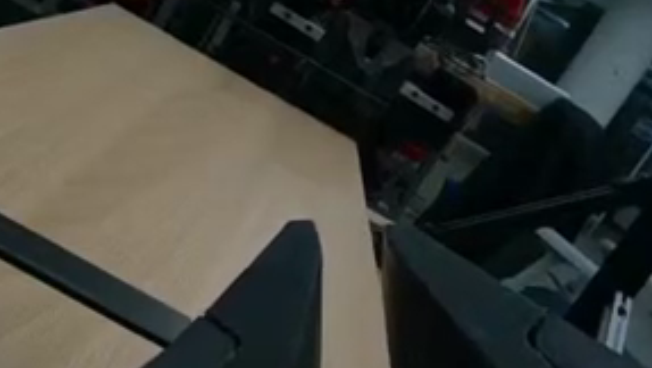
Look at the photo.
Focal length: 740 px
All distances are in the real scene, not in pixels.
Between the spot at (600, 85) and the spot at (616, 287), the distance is 4.54 metres.
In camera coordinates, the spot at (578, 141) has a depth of 2.28 metres.
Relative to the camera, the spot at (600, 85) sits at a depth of 5.01 metres.
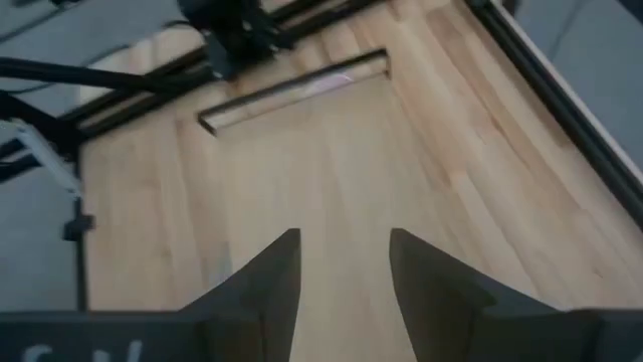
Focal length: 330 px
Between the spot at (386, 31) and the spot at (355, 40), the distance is 0.05 metres.
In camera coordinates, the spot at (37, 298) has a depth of 0.53 metres.
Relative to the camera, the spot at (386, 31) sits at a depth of 0.53 metres.
